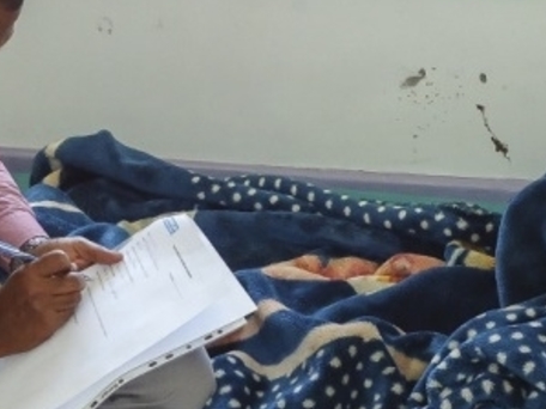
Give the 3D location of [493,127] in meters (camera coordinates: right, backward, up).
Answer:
(0.41, -2.11, 0.14)

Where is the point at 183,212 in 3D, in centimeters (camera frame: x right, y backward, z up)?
(-14, -190, -1)

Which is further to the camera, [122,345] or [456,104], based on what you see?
[456,104]

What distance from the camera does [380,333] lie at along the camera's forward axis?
1.51 metres

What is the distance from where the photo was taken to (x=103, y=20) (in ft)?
7.36

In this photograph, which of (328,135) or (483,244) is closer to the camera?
(483,244)

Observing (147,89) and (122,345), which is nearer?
(122,345)

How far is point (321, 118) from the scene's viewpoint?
7.27 ft

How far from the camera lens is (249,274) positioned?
168 cm

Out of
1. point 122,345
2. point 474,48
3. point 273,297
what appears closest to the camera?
point 122,345

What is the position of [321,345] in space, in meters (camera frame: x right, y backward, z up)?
(0.06, -1.49, -0.18)

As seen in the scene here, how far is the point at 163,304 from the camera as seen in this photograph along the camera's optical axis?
1.33 m

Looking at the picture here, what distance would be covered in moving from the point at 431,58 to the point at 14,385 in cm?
109

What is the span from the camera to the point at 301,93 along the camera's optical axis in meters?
2.20

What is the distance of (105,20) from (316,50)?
1.38ft

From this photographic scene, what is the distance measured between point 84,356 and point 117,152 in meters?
0.74

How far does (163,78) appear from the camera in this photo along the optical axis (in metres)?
2.27

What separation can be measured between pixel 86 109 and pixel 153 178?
1.63ft

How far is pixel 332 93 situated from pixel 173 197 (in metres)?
0.43

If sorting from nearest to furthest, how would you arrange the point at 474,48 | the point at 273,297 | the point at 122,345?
the point at 122,345, the point at 273,297, the point at 474,48

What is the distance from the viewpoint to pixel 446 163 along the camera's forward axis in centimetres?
219

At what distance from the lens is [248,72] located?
2214mm

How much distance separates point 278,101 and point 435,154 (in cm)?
32
